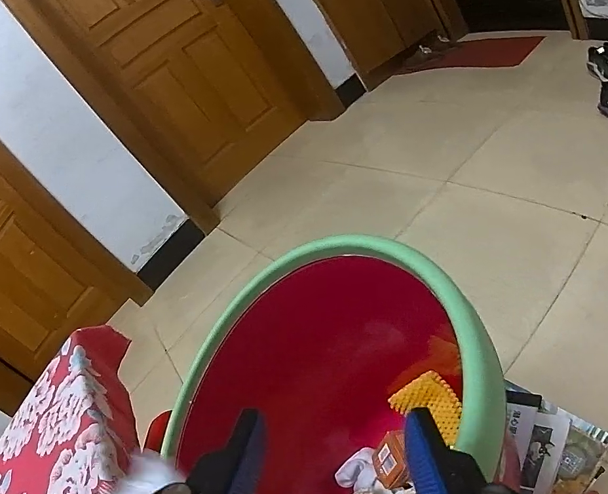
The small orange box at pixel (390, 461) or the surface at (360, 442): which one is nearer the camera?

The small orange box at pixel (390, 461).

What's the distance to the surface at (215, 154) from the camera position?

201.9 cm.

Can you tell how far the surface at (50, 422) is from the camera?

33.5 cm.

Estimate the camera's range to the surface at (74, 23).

144.9 cm.

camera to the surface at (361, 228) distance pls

124.4 cm.

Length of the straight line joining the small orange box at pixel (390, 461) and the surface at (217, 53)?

204.5 cm.

